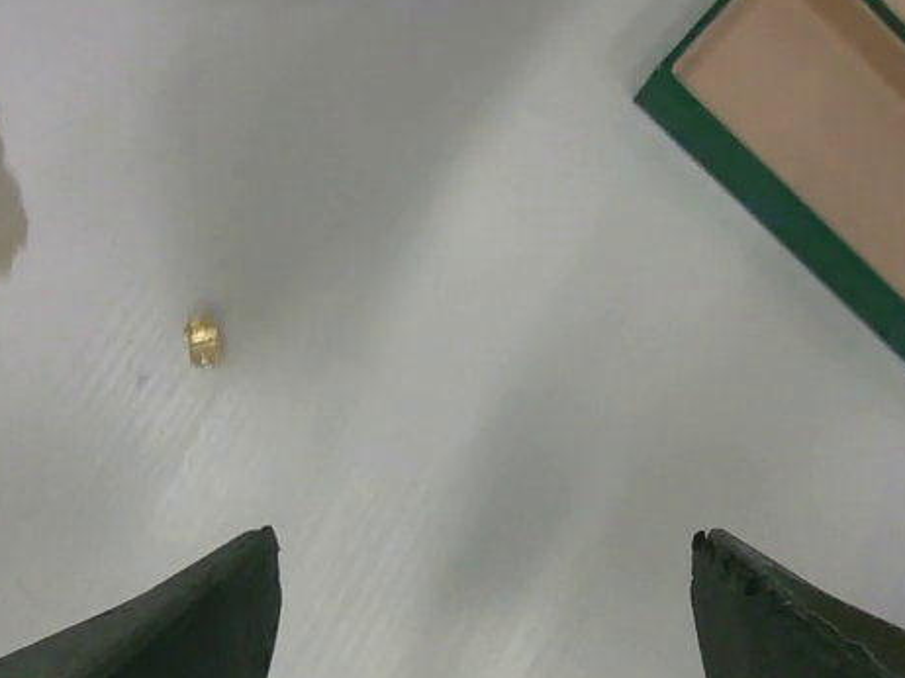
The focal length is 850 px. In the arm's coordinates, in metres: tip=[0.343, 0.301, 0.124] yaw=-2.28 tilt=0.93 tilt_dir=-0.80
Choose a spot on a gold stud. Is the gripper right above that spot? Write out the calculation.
Gold stud: pixel (204, 339)
Where the gripper would land: (441, 519)
Error right in the picture ~ -0.071 m
Error up in the picture ~ 0.054 m
Picture right, in the arm's axes = (cos(yaw), sin(yaw)) = (cos(-2.28), sin(-2.28)) = (-0.651, -0.759)
Picture up, in the arm's axes = (-sin(yaw), cos(yaw)) = (0.759, -0.651)
Move = error right * picture right + error up * picture up = -0.071 * (-0.651, -0.759) + 0.054 * (0.759, -0.651) = (0.087, 0.019) m
Goal = tip + move = (0.343, 0.301) + (0.087, 0.019) = (0.430, 0.320) m
Distance to move = sqrt(0.087**2 + 0.019**2) = 0.089 m
Lined up (within 0.02 m)? 0.089 >= 0.02, so no
